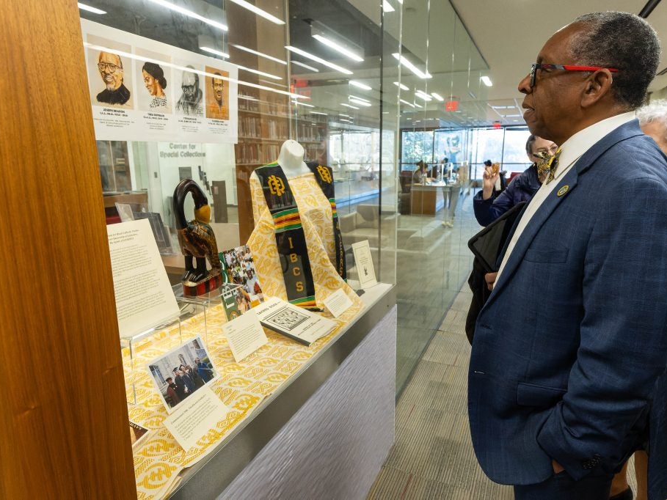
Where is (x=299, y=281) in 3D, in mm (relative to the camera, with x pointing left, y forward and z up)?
(131, 1616, -122)

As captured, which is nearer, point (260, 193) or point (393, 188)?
point (260, 193)

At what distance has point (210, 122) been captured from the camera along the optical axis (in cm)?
132

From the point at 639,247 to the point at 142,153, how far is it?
1.26 metres

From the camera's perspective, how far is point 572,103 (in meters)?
0.99

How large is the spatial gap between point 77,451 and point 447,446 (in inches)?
87.3

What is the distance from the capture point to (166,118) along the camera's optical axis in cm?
116

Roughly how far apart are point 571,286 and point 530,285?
0.27 feet

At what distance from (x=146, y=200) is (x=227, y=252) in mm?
284

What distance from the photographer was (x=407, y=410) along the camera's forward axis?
2.70m

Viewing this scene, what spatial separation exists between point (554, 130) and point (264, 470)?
114 cm

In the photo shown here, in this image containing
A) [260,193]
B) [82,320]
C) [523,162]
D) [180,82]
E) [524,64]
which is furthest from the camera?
[523,162]

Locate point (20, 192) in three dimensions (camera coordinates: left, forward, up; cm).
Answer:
(32, 44, 6)

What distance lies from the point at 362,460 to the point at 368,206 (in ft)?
4.21

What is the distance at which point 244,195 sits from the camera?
1.69 metres

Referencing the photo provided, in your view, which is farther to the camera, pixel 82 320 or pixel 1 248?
pixel 82 320

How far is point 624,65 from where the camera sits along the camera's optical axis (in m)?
0.93

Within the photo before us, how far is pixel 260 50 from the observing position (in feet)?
5.87

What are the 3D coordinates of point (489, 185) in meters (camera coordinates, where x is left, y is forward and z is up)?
(-1.08, 2.88, 0.44)

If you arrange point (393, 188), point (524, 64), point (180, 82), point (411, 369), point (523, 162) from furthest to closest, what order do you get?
point (523, 162)
point (524, 64)
point (411, 369)
point (393, 188)
point (180, 82)

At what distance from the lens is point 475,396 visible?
1.13 meters

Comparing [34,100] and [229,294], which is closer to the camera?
[34,100]

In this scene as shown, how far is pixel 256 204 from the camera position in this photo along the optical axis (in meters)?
1.55
